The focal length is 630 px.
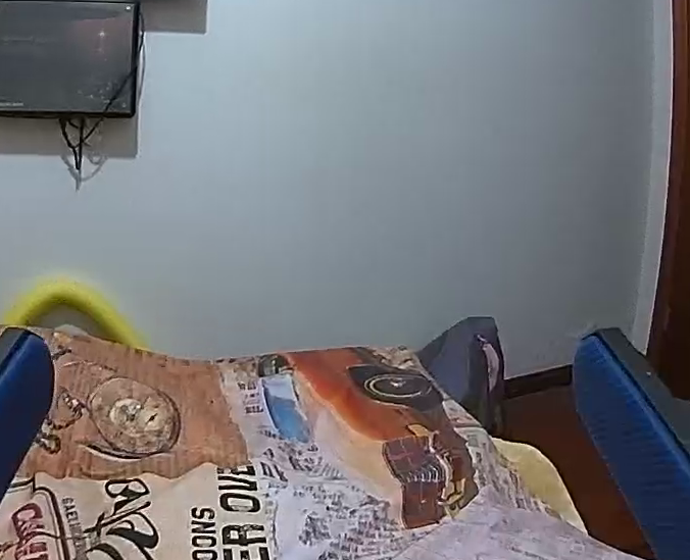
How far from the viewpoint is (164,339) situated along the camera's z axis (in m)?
1.665

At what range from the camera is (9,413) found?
99 millimetres

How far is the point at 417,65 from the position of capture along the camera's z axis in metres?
1.744

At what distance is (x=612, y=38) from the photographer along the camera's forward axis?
2.012 meters

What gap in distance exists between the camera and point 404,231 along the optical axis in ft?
6.088

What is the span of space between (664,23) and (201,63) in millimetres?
1742

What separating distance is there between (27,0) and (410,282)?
1.334 meters

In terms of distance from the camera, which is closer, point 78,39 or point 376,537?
point 376,537

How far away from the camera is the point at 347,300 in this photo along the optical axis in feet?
6.045

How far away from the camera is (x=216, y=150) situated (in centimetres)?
158.8

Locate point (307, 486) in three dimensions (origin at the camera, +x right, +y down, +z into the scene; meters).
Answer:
(-0.038, 0.227, 0.661)

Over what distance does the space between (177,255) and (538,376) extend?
1.366 m

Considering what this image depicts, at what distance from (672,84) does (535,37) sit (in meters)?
0.652

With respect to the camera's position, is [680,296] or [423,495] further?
[680,296]

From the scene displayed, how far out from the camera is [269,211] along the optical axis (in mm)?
1685

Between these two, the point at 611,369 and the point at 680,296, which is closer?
the point at 611,369

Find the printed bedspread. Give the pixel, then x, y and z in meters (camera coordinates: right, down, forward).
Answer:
[211,520], at (-0.126, 0.242, 0.580)

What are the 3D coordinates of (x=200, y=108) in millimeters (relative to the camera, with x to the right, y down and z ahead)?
(-373, -435, 1543)
